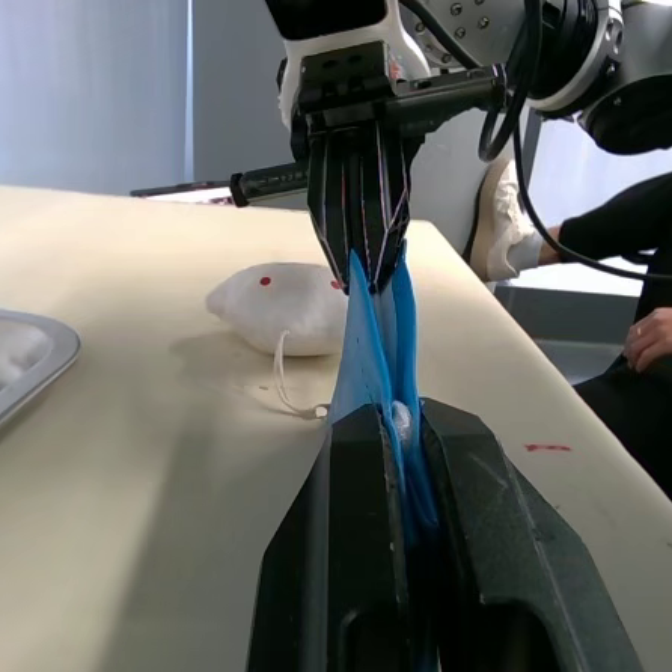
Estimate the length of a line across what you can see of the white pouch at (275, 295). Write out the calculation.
Real size ≈ 4.7 cm
Opposite edges: (275, 262), (275, 351)
Apparent size = 351 - 262 = 89 px
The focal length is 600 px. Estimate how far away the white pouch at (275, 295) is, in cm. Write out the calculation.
Depth = focal length * real size / apparent size = 600 * 4.7 / 89 = 31.7 cm
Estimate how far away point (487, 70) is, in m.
0.218
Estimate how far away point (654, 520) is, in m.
0.213
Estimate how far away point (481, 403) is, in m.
0.287
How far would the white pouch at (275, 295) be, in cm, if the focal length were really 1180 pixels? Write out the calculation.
Depth = focal length * real size / apparent size = 1180 * 4.7 / 89 = 62.3 cm
